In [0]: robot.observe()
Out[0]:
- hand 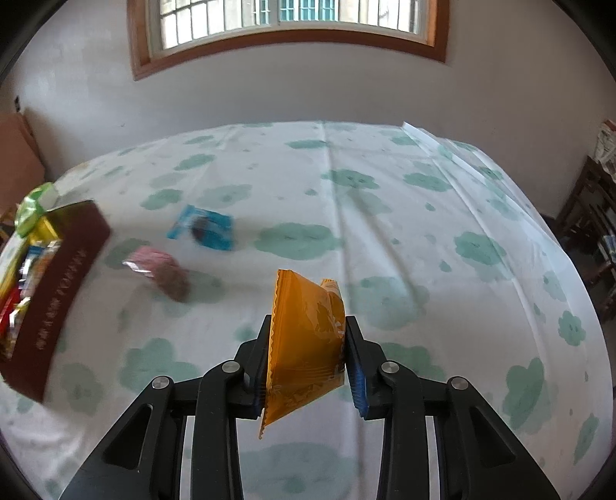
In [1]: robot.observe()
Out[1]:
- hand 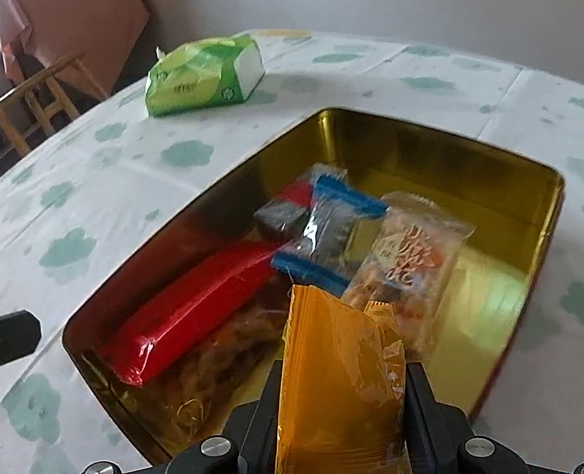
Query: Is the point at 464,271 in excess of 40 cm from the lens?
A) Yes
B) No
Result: B
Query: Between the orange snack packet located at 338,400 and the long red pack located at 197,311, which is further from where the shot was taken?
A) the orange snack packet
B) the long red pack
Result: B
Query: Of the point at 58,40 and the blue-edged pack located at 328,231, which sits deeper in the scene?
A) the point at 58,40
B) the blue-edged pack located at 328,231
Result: A
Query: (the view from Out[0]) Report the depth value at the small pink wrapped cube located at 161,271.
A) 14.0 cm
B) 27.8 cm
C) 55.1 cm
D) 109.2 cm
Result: A
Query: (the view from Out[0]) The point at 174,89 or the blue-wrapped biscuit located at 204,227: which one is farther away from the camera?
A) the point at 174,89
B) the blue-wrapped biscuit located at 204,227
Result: A
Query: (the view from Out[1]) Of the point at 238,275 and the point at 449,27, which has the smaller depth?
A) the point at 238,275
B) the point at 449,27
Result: A
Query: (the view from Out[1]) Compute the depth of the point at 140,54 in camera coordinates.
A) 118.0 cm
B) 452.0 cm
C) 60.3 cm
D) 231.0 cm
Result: D
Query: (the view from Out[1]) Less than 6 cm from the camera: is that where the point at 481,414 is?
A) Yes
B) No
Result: B
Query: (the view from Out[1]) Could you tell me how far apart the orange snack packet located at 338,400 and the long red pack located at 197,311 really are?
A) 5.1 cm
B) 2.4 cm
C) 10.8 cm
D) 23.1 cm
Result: C
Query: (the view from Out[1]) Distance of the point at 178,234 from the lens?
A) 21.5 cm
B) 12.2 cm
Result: A
